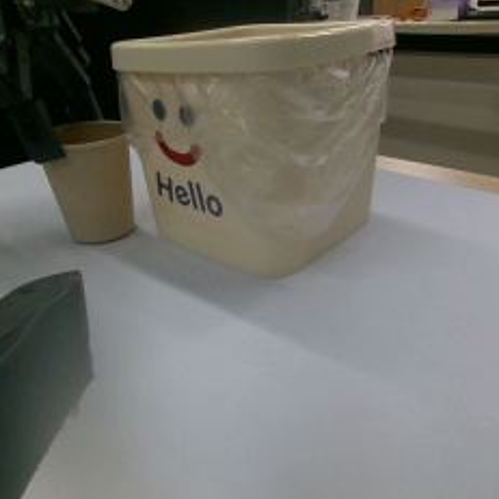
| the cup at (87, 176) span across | 5.5 cm. |
